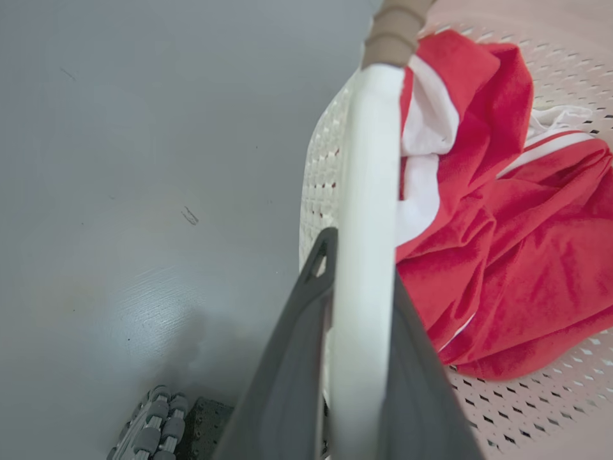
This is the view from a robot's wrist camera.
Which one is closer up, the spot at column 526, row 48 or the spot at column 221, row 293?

spot at column 526, row 48

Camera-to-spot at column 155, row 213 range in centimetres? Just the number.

38.4

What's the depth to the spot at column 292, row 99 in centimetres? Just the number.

39.4

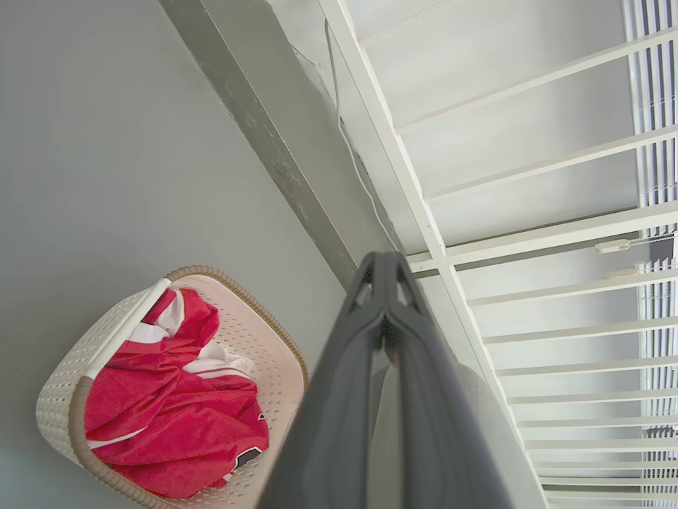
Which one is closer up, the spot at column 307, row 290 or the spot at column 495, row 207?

spot at column 307, row 290

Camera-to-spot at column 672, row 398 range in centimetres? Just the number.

107.7

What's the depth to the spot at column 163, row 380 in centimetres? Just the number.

41.5

